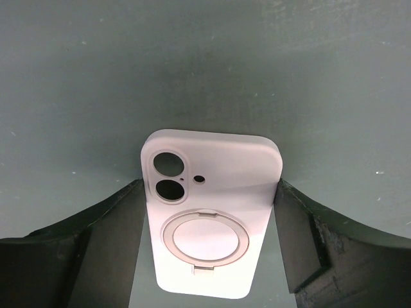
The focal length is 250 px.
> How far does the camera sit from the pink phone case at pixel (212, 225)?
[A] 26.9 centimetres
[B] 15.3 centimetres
[B]
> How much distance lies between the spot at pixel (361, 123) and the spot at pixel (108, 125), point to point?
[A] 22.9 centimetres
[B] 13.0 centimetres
[B]
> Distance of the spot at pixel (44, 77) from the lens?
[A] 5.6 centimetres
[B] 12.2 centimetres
[B]
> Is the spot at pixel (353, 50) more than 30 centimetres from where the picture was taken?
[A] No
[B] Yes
[A]
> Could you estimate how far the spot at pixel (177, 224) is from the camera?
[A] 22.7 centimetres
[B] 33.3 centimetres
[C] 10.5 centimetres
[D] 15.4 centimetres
[D]
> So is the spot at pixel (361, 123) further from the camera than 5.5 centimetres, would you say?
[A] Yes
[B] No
[A]
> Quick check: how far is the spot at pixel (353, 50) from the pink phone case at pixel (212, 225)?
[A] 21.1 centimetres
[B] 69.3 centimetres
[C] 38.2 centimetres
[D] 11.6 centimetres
[D]
